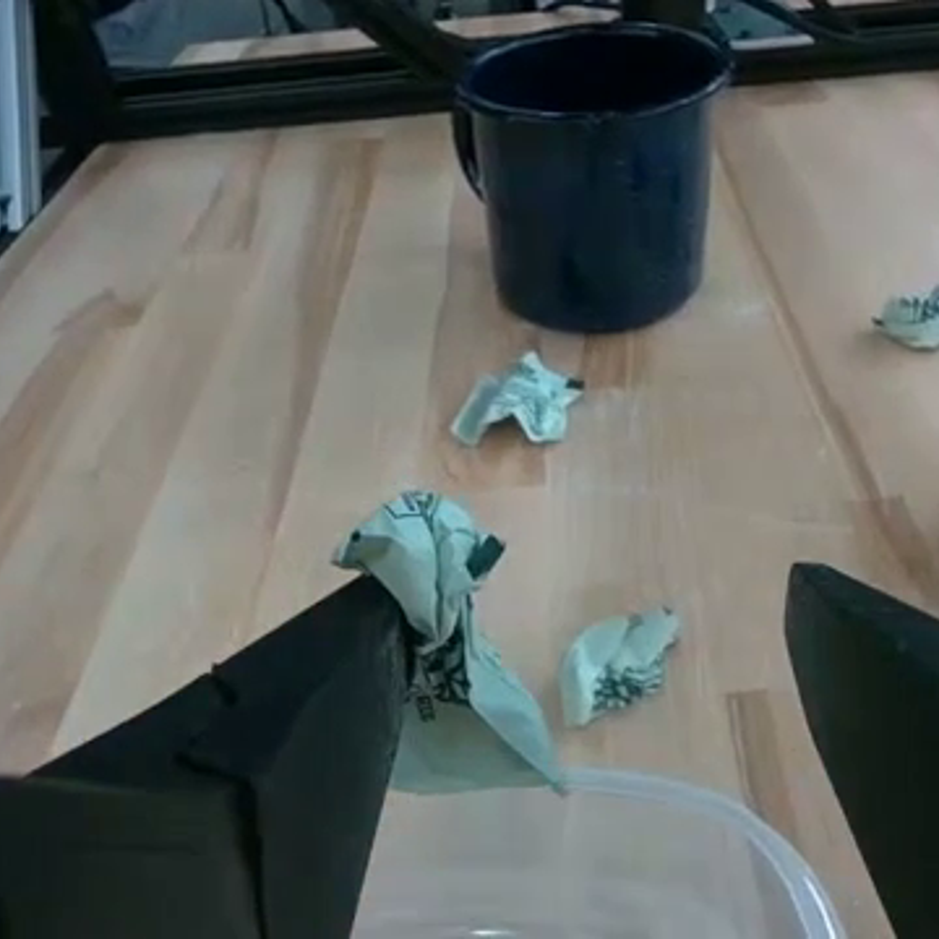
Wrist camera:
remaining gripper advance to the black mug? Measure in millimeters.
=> About 285 millimeters
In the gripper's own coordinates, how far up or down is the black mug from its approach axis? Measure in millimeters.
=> Up 75 millimeters
